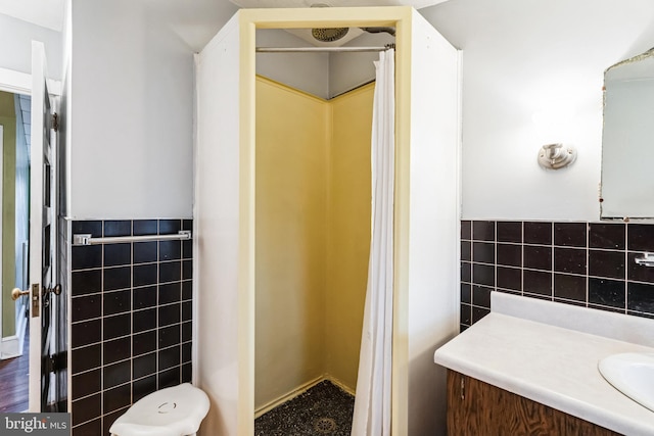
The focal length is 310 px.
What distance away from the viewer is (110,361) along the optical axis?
4.49ft

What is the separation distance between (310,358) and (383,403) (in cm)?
98

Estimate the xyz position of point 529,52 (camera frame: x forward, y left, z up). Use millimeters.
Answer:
(1350, -897, 732)

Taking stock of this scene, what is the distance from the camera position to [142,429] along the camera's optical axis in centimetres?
114

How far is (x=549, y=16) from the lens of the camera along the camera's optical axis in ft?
4.25

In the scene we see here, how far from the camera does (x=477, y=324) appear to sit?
1311mm

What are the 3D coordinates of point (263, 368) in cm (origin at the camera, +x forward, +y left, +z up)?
(191, 40, -94)

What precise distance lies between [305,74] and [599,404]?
2.13 metres

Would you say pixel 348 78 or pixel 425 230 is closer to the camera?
pixel 425 230

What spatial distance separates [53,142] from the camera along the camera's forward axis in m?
1.75

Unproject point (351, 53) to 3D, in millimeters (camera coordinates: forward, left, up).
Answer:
(2074, -163, 1118)

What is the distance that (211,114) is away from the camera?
1.45m

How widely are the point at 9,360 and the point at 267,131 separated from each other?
288 cm

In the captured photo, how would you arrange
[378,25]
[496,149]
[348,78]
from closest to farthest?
1. [378,25]
2. [496,149]
3. [348,78]

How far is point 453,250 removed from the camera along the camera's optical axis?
1513mm

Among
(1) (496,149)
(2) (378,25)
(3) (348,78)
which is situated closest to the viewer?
(2) (378,25)

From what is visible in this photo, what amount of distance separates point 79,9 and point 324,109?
137 cm

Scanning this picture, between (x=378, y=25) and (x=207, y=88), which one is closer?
(x=378, y=25)

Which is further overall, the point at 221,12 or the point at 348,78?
the point at 348,78

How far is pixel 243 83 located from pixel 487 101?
1127 mm

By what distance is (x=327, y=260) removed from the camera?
7.32 feet

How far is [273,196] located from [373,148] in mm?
800

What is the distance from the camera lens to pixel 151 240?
1440 millimetres
